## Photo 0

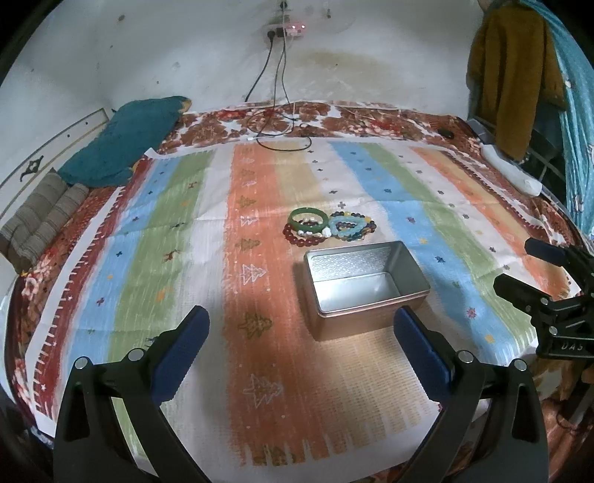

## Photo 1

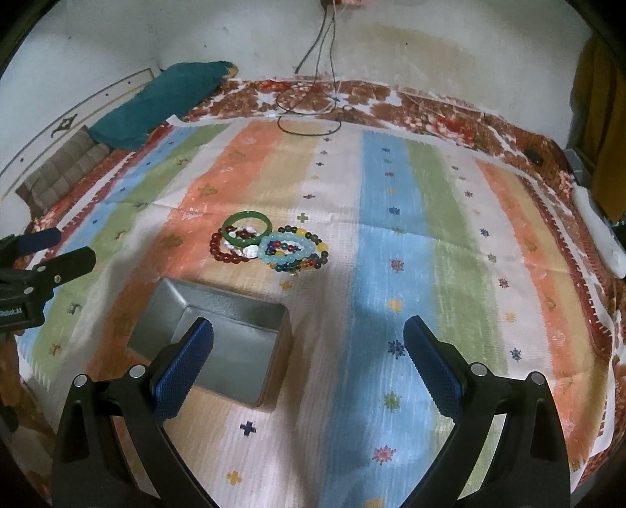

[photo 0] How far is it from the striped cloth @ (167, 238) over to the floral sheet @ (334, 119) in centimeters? Approx. 83.1 centimeters.
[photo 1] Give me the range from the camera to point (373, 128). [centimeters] Approx. 59.7 centimeters.
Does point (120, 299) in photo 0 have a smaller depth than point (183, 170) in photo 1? Yes.
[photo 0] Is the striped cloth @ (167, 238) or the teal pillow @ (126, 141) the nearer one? The striped cloth.
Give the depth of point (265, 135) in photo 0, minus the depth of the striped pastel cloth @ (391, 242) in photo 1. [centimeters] 42.4 centimeters.
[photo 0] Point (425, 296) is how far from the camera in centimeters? Approx. 23.7 centimeters.
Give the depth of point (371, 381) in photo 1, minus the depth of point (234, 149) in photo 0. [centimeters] -44.7 centimeters.
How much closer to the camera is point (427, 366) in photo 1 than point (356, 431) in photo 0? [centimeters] 8.9 centimeters.
